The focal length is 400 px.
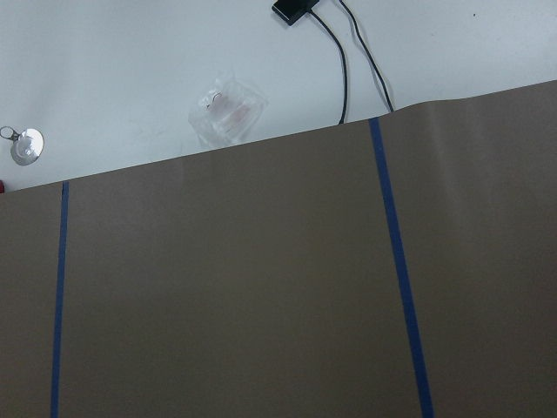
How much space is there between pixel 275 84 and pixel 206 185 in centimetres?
23.4

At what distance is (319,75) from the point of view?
604 mm

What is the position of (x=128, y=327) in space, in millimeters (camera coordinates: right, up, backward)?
(-170, -133, -457)

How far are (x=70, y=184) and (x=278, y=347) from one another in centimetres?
34.2

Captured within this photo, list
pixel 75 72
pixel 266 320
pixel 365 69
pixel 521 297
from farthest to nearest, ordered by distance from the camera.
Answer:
pixel 75 72
pixel 365 69
pixel 266 320
pixel 521 297

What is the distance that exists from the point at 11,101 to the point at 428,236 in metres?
0.79

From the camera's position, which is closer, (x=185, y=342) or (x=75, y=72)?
(x=185, y=342)

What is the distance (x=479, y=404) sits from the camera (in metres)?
0.35

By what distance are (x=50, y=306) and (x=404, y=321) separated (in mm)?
410

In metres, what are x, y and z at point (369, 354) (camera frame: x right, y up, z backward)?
(0.087, -0.138, -0.386)

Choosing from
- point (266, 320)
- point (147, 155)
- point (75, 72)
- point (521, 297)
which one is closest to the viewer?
point (521, 297)

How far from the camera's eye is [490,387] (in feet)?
1.17

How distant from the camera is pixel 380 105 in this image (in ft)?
1.86

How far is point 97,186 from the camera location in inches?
20.20

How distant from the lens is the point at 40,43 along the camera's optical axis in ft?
2.58

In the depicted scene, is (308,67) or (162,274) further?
(308,67)

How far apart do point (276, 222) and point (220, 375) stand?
0.17 meters

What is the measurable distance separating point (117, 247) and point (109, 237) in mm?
19

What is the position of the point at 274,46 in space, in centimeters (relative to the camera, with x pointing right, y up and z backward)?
(-0.6, 25.9, -63.8)

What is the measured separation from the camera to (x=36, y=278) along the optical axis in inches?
19.87

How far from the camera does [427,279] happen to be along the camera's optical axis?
0.39 meters

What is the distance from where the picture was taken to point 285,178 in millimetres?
450

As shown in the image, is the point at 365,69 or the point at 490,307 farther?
the point at 365,69
